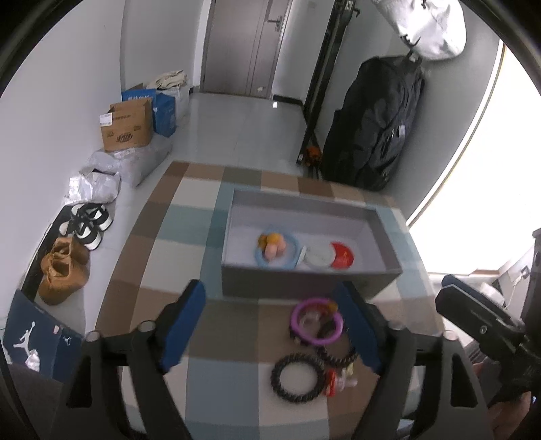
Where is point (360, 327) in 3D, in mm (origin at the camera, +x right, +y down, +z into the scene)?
(38, 41, 76)

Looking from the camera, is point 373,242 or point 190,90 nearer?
point 373,242

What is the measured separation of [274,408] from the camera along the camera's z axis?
0.438 feet

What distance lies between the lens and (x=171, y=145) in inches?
40.53

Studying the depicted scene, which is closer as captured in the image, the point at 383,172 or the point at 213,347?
the point at 213,347

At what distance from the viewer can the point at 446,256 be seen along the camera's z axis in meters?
0.583

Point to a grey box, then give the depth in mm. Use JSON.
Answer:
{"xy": [304, 283], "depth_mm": 179}

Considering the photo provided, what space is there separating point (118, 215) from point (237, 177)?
713mm

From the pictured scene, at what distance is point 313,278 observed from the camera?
0.563ft

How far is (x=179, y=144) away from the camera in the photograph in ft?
3.748

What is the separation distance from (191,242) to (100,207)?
696 millimetres

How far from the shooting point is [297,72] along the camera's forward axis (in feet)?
5.917

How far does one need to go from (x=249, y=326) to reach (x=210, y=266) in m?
0.077

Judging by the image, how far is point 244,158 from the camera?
3.768 feet

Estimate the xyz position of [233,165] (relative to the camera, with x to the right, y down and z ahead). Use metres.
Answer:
(-0.201, -0.359, 1.084)

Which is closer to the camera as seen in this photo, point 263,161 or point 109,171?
point 109,171

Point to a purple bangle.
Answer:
[316,322]

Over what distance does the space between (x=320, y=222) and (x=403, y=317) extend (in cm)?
17.1

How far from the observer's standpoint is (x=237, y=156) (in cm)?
115.0
